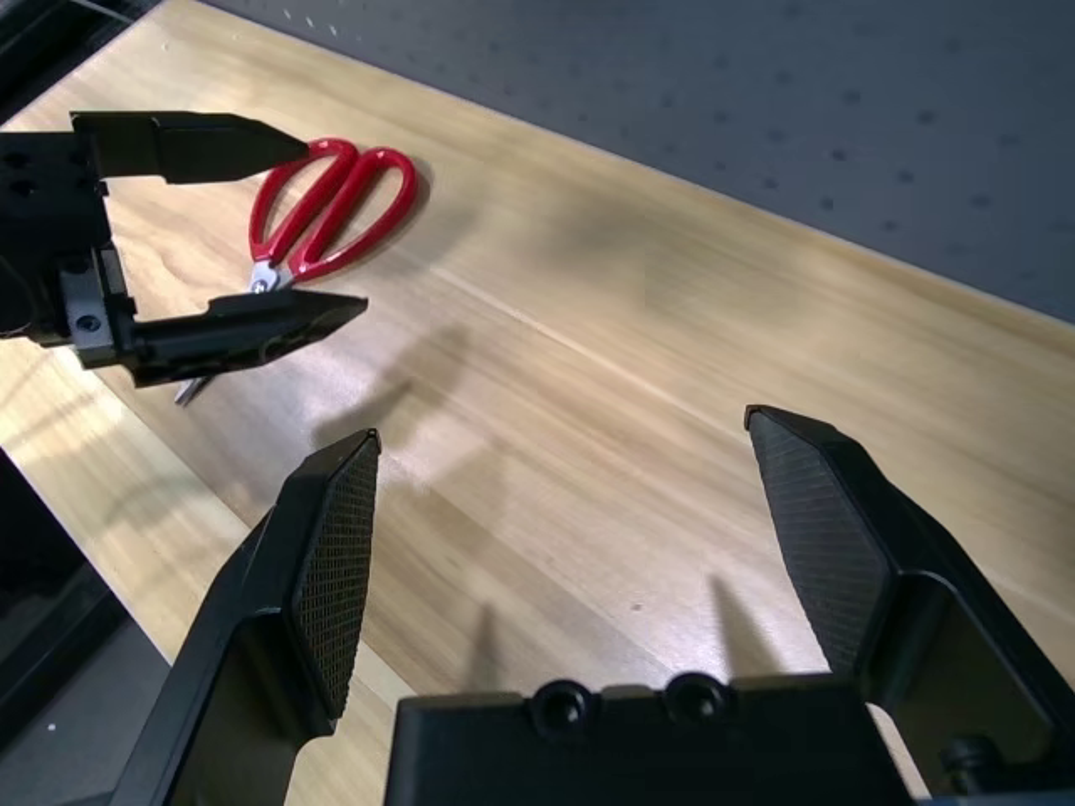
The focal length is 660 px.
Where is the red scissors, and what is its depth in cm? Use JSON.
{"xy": [338, 192], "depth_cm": 33.1}
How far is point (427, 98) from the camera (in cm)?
35.5
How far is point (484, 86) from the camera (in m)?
0.33
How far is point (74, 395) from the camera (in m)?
0.30
